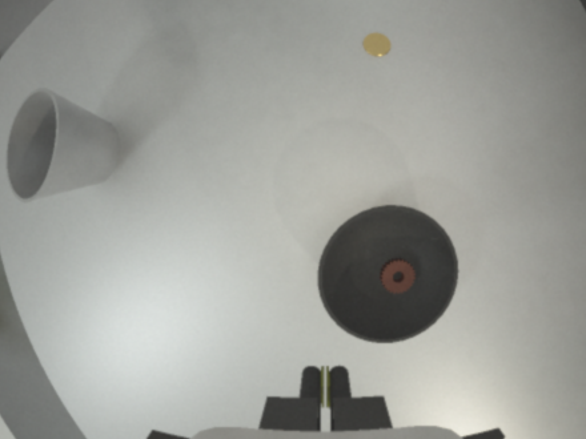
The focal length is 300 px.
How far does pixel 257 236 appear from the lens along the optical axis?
235mm

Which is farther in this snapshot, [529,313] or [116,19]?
[116,19]

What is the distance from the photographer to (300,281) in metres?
0.233

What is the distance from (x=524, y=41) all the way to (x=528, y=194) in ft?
0.499

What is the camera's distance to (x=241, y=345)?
0.246m

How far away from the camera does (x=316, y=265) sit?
23.0 centimetres

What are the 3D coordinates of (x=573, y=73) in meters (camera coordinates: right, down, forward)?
(0.275, -0.157, 0.175)

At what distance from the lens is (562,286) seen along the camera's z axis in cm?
19.6

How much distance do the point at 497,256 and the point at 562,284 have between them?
0.307 feet

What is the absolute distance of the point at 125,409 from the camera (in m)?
0.282

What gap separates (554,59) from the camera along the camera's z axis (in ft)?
0.584

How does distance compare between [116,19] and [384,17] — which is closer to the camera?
[384,17]

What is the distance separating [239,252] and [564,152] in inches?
12.24

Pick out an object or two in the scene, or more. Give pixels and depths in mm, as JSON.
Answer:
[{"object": "bowl", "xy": [362, 266], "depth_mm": 220}, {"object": "coin", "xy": [377, 44], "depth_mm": 205}, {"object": "cup", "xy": [73, 152], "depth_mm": 181}, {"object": "gear", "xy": [401, 281], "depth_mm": 208}]

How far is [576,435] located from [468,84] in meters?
0.503

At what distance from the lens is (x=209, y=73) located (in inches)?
9.04

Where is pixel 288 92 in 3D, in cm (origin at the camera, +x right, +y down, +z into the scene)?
(-0.6, -10.1, 22.1)
